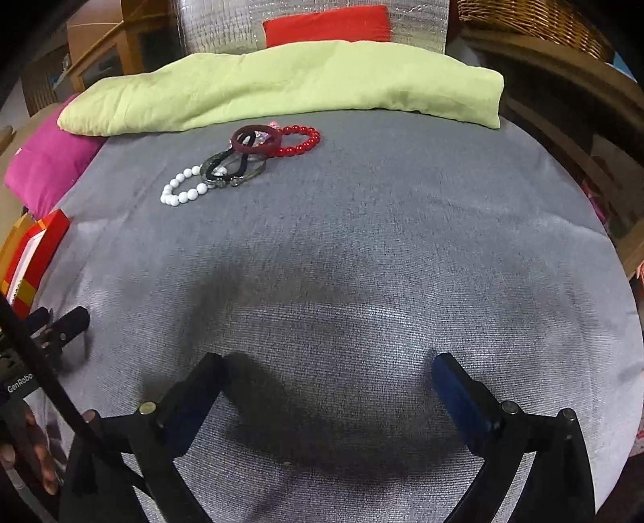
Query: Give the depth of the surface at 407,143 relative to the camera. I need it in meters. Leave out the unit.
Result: 0.225
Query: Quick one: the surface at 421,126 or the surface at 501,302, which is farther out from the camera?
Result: surface at 421,126
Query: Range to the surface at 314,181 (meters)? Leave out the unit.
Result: 0.185
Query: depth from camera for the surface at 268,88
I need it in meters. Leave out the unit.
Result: 0.275
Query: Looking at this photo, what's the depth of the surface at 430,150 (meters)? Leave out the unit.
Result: 0.220
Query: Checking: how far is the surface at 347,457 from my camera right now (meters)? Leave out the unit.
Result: 0.085
